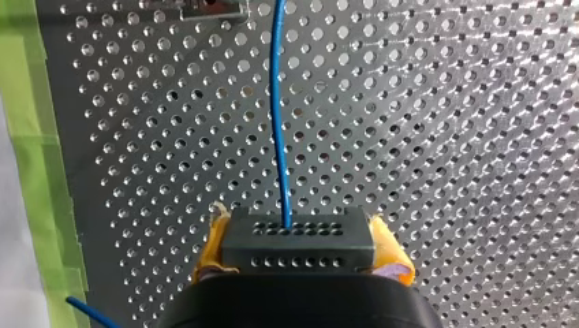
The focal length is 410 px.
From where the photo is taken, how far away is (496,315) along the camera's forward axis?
1.334ft

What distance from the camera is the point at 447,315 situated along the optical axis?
41.2 cm

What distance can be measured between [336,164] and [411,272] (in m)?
0.24

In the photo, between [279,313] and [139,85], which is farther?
[139,85]

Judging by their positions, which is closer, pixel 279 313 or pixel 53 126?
pixel 279 313

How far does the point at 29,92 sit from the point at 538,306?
499 mm

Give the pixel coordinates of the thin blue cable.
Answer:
[277,123]

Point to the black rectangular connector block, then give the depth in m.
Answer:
[297, 250], 0.116 m

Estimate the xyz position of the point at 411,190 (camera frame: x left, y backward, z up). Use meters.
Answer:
(-0.106, -0.363, -0.013)

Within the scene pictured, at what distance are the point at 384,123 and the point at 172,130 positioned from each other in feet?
0.58

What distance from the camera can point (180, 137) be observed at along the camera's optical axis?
0.35 meters

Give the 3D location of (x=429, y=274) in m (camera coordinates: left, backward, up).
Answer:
(-0.131, -0.391, -0.093)

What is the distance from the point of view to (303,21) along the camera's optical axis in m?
0.32

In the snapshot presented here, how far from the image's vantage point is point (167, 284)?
1.289 ft

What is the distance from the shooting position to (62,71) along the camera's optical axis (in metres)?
0.33

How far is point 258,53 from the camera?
326 millimetres

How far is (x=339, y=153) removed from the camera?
0.35 m

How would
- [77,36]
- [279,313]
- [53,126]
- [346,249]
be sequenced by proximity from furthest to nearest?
[53,126], [77,36], [346,249], [279,313]

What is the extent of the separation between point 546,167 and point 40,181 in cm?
43.9
